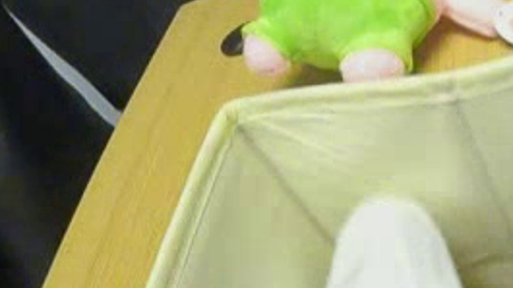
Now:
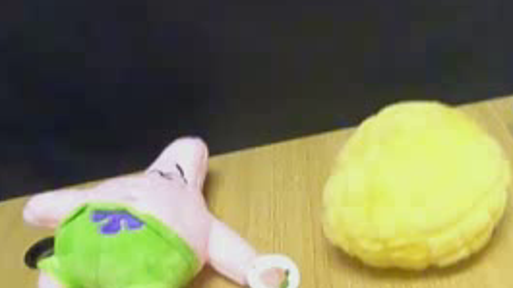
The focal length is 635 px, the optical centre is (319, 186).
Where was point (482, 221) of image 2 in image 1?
out of view
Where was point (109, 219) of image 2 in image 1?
out of view
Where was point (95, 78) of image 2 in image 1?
out of view
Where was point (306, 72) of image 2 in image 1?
out of view
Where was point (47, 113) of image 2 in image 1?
out of view
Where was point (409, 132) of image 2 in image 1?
out of view
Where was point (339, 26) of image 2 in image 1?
out of view
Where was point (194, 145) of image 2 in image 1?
out of view
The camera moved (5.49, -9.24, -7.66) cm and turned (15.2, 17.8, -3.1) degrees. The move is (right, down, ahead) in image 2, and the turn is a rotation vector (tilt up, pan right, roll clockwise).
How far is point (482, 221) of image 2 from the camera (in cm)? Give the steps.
Match in image 1: out of view, so can't triangulate
Depth: about 48.4 cm
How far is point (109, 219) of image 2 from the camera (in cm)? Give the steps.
Match in image 1: out of view, so can't triangulate
Depth: about 50.4 cm
